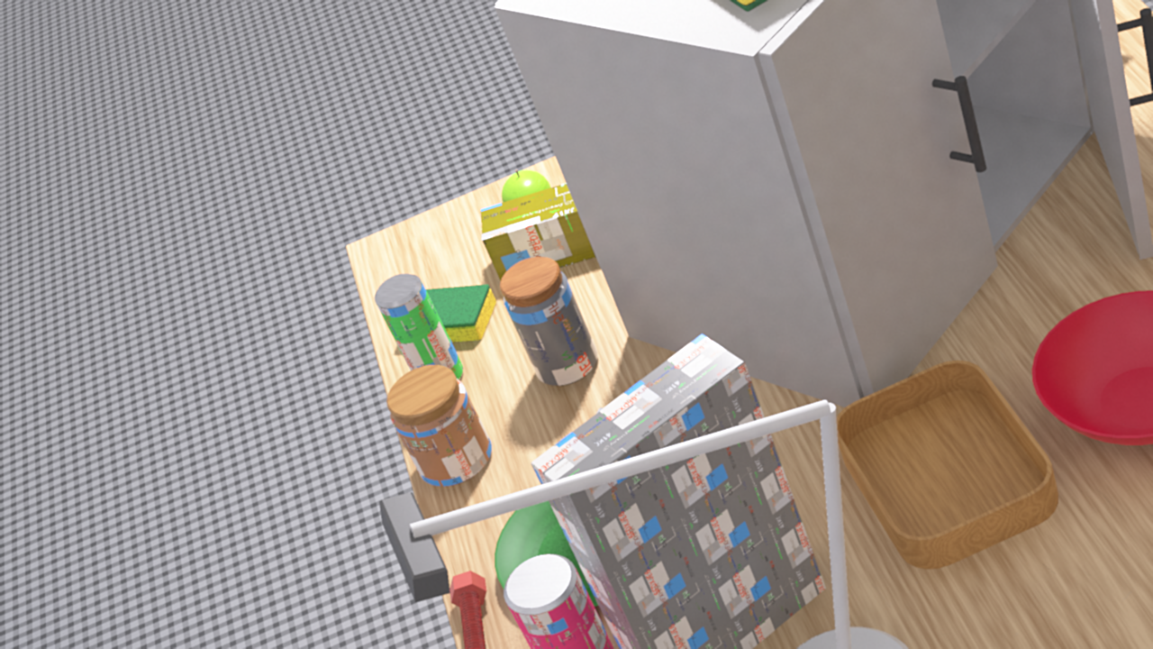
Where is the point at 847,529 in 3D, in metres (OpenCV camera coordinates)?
(0.246, 0.186, 1.727)

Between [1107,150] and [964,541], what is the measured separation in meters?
0.50

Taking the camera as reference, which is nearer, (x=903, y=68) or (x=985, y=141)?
(x=903, y=68)

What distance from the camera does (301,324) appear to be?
3455 mm

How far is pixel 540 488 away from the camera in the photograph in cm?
135.0

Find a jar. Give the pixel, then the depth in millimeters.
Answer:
(439, 425), 1881 millimeters

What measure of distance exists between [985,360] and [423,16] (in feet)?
8.32

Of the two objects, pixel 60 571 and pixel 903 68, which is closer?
pixel 903 68

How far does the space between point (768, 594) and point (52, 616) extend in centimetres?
177.4

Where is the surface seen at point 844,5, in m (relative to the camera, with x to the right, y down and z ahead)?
(0.228, -0.271, 1.618)

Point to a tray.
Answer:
(946, 464)

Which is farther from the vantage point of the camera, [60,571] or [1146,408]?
[60,571]

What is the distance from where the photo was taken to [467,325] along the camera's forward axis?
208.6cm

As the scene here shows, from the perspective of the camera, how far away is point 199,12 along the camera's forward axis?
4.52 meters

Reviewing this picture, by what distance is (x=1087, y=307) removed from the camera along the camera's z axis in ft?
5.80

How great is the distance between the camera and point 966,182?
6.020ft

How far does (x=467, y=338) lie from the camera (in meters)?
2.10

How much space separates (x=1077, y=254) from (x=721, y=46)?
1.684 feet

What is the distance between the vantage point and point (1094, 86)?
6.198 ft
